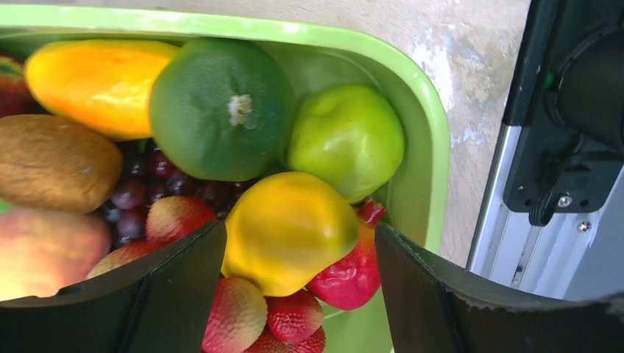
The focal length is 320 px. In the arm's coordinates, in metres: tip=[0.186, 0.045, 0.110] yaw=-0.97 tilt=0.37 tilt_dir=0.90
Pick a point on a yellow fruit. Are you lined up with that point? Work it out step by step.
Yellow fruit: at (291, 220)
Where the gripper would land: (299, 231)
Offset right in the image ≈ -0.004 m
Offset up in the image ≈ 0.007 m
Image right, in the arm's axes = (cos(yaw), sin(yaw)) = (cos(-0.97), sin(-0.97)) = (0.565, -0.825)
Image up, in the arm's axes = (-sin(yaw), cos(yaw)) = (0.825, 0.565)
Move = offset right · image right + offset up · image up = -0.004 · (0.565, -0.825) + 0.007 · (0.825, 0.565) = (0.004, 0.007) m
Goal = tip + move = (0.186, 0.045) + (0.004, 0.007) = (0.190, 0.052) m
Length of the move = √(0.004² + 0.007²) = 0.008 m
Lined up (within 0.02 m)? 0.008 < 0.02, so yes
